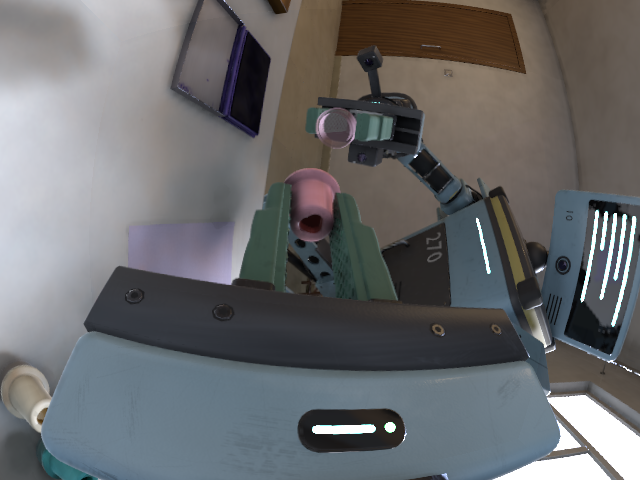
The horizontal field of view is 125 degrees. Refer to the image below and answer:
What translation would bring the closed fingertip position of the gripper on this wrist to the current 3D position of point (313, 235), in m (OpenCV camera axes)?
(0.002, 0.016, -0.015)

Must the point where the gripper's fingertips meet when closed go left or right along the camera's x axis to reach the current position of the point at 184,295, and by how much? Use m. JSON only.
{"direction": "left", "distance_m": 0.024}

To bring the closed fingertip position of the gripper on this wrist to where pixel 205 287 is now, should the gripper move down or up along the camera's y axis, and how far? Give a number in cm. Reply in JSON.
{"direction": "down", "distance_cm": 2.9}

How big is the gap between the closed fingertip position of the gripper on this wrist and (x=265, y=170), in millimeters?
254

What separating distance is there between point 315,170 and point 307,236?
3.5 cm

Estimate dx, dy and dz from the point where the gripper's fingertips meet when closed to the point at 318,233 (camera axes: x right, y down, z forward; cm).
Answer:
(0.4, 1.5, -1.5)

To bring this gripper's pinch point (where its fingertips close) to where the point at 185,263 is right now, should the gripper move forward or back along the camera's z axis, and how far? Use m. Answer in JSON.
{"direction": "forward", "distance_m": 0.093}

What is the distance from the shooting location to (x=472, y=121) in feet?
7.721

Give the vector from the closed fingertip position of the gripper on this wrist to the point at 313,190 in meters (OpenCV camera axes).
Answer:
(0.002, -0.005, -0.013)

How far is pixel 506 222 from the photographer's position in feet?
1.751

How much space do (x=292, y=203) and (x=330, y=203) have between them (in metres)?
0.018

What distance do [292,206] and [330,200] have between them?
0.064 ft

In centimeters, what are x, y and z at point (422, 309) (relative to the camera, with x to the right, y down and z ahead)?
(2.6, 1.8, 7.1)

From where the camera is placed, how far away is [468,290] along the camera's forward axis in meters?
0.505

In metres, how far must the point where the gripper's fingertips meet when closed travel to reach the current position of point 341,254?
0.045

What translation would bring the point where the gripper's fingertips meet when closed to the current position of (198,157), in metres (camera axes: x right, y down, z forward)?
(-0.106, -0.057, 0.094)

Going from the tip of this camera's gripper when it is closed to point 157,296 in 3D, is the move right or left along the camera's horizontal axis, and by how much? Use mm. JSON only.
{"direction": "left", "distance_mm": 30}

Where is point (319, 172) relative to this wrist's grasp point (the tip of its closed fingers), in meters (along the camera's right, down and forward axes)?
(0.005, -0.016, -0.005)

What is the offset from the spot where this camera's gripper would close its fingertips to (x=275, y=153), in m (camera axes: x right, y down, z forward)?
(-0.260, -0.497, 1.534)

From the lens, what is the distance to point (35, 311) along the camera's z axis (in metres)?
0.106
